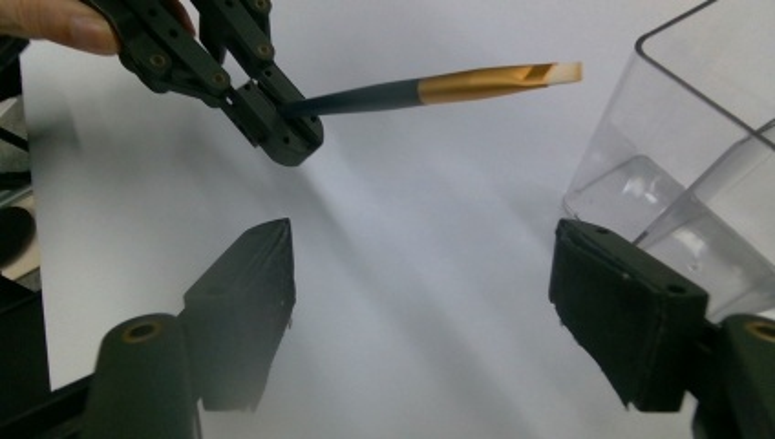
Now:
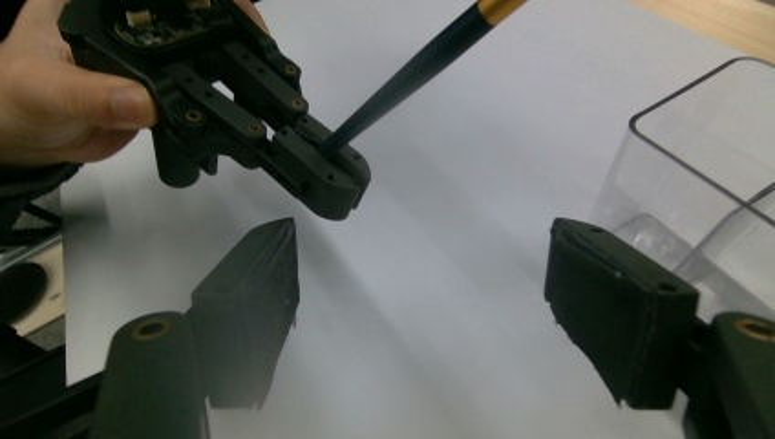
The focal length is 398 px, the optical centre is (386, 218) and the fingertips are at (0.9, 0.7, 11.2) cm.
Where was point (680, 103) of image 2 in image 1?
[696, 21]
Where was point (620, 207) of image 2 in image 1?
[615, 148]
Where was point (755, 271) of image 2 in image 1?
[752, 212]
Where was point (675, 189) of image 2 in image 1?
[677, 122]
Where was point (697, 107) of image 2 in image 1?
[715, 27]
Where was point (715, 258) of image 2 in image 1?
[709, 201]
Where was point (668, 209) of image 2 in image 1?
[666, 148]
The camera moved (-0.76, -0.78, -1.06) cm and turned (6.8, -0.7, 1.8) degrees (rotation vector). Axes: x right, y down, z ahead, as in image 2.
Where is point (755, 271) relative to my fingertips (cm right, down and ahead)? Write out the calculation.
In image 1: (752, 212)
Lens distortion: small
Corrected for the turn = (752, 212) rotated by (-6.8, 0.7, -1.8) degrees = (763, 248)
Parallax in y = 248 − 271 = -23 px
Pixels from centre = 248 − 218 = 30 px
Depth = (focal length × move down − pixels from centre × move ahead) ÷ parallax = (398 × (-0.78) − 30 × (-1.06)) ÷ (-23) = (-310.44 − (-31.8)) ÷ (-23) = -278.64 ÷ (-23) = 12.1 cm
Right of the camera = (x − centre x) × depth ÷ focal length = (755 − 386) × 12.1 ÷ 398 = 11.2 cm
Down from the camera = (y − centre y) × depth ÷ focal length = (271 − 218) × 12.1 ÷ 398 = 1.6 cm
Offset = (right, down, depth) − fingertips = (11.2, 1.6, 12.1) − (0.9, 0.7, 11.2) = (10.3, 0.9, 0.9) cm
Between the fingers? no
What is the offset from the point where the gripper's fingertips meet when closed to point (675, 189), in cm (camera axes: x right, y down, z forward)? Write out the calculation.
In image 1: (677, 122)
Lens distortion: small
Corrected for the turn = (677, 122) rotated by (-6.8, 0.7, -1.8) degrees = (675, 161)
Parallax in y = 161 − 189 = -28 px
Pixels from centre = 161 − 218 = -57 px
Depth = (focal length × move down − pixels from centre × move ahead) ÷ parallax = (398 × (-0.78) − (-57) × (-1.06)) ÷ (-28) = (-310.44 − 60.42) ÷ (-28) = -370.86 ÷ (-28) = 13.2 cm
Right of the camera = (x − centre x) × depth ÷ focal length = (675 − 386) × 13.2 ÷ 398 = 9.6 cm
Down from the camera = (y − centre y) × depth ÷ focal length = (189 − 218) × 13.2 ÷ 398 = -1.0 cm
Offset = (right, down, depth) − fingertips = (9.6, -1.0, 13.2) − (0.9, 0.7, 11.2) = (8.7, -1.7, 2.0) cm
Between the fingers? no
